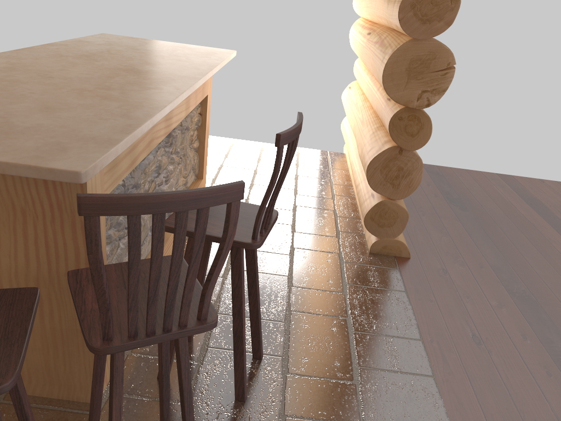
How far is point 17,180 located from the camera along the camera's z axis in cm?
176

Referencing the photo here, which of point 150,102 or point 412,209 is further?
point 412,209

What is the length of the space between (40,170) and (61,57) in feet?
6.19

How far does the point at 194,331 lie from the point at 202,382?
3.51ft

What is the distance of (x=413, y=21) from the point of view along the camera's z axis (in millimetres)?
2945

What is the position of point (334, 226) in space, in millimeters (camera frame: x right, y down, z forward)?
(464, 139, 4179)

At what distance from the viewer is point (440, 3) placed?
9.35 ft

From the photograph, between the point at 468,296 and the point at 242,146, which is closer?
the point at 468,296

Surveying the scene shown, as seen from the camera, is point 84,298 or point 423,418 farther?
point 423,418

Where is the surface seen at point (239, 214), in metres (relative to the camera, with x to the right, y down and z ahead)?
(-0.18, 0.02, 2.18)

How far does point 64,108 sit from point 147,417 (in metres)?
1.37

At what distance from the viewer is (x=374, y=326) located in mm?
2960

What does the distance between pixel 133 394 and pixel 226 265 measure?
1272 millimetres

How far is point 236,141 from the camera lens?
6.13 metres

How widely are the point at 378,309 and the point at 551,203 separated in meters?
3.37

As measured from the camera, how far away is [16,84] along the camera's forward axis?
2.20 m

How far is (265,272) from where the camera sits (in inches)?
133

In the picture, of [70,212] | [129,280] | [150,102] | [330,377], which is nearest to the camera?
[129,280]

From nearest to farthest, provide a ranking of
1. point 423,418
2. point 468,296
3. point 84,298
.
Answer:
point 84,298
point 423,418
point 468,296

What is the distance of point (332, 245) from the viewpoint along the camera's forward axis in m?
3.85

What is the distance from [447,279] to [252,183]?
2.14 meters

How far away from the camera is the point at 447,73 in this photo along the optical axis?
315 cm

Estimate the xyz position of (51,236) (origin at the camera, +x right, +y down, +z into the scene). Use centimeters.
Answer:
(-87, 10, 185)
